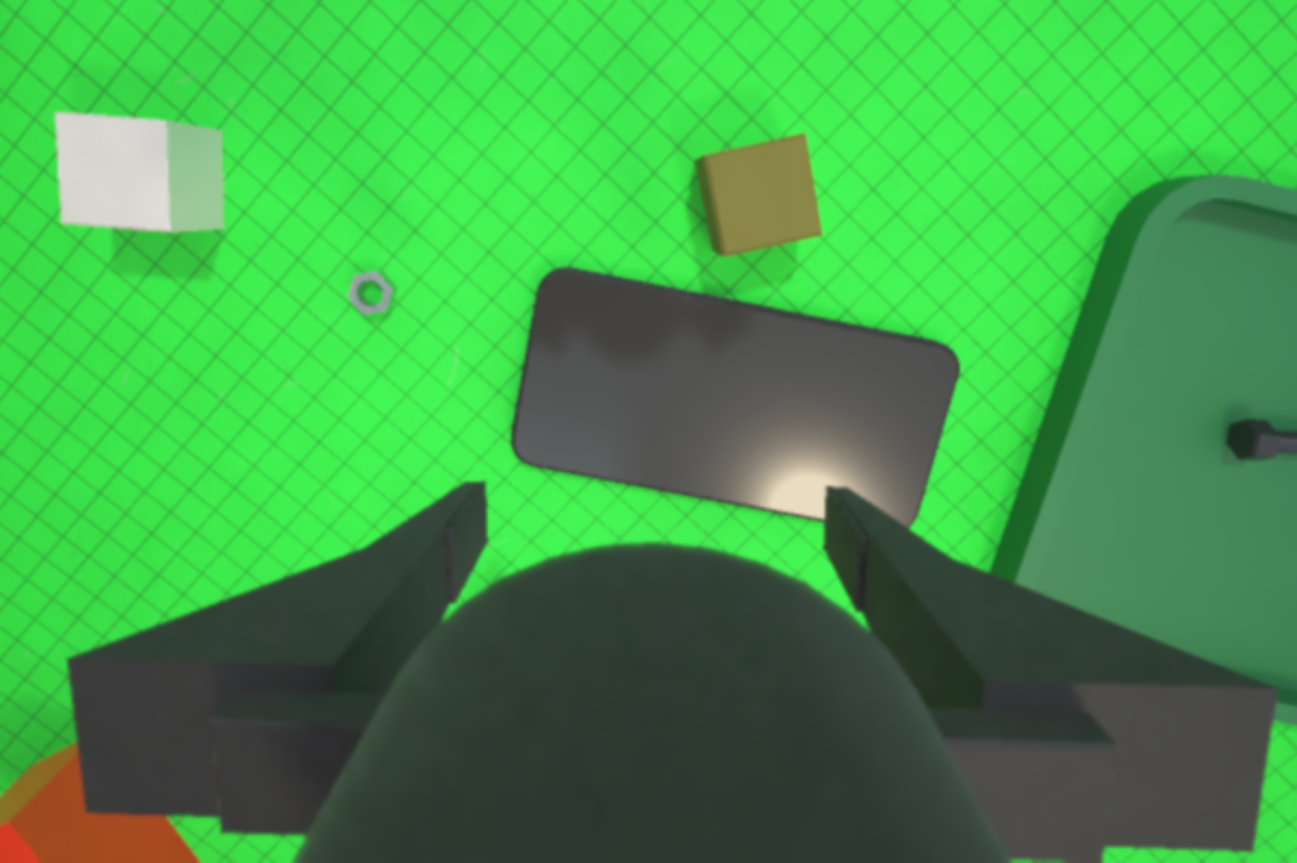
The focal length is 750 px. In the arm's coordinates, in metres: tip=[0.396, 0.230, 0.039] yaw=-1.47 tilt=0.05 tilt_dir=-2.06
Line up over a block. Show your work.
Block: at (758, 195)
Spot straight below the gripper: (643, 395)
Error right in the image ≈ 0.033 m
Error up in the image ≈ 0.065 m
Image right, in the arm's axes = (cos(yaw), sin(yaw)) = (cos(-1.47), sin(-1.47)) = (0.101, -0.995)
Image up, in the arm's axes = (-sin(yaw), cos(yaw)) = (0.995, 0.101)
Move = error right × image right + error up × image up = 0.033 × (0.101, -0.995) + 0.065 × (0.995, 0.101) = (0.068, -0.026) m
Goal = tip + move = (0.396, 0.230) + (0.068, -0.026) = (0.464, 0.204) m
Distance to move = √(0.068² + (-0.026)²) = 0.073 m
Lined up before the move (within 0.02 m)? 0.073 ≥ 0.02, so no
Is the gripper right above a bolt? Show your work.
Bolt: at (1267, 441)
Spot straight below the gripper: (643, 395)
Error right in the image ≈ 0.203 m
Error up in the image ≈ -0.012 m
Image right, in the arm's axes = (cos(yaw), sin(yaw)) = (cos(-1.47), sin(-1.47)) = (0.101, -0.995)
Image up, in the arm's axes = (-sin(yaw), cos(yaw)) = (0.995, 0.101)
Move = error right × image right + error up × image up = 0.203 × (0.101, -0.995) + (-0.012) × (0.995, 0.101) = (0.009, -0.203) m
Goal = tip + move = (0.396, 0.230) + (0.009, -0.203) = (0.405, 0.027) m
Distance to move = √(0.009² + (-0.203)²) = 0.203 m
Lined up (within 0.02 m)? 0.203 ≥ 0.02, so no
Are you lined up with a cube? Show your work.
Cube: at (139, 173)
Spot straight below the gripper: (643, 395)
Error right in the image ≈ -0.144 m
Error up in the image ≈ 0.070 m
Image right, in the arm's axes = (cos(yaw), sin(yaw)) = (cos(-1.47), sin(-1.47)) = (0.101, -0.995)
Image up, in the arm's axes = (-sin(yaw), cos(yaw)) = (0.995, 0.101)
Move = error right × image right + error up × image up = -0.144 × (0.101, -0.995) + 0.070 × (0.995, 0.101) = (0.055, 0.150) m
Goal = tip + move = (0.396, 0.230) + (0.055, 0.150) = (0.451, 0.380) m
Distance to move = √(0.055² + 0.150²) = 0.160 m
Lined up (within 0.02 m)? 0.160 ≥ 0.02, so no
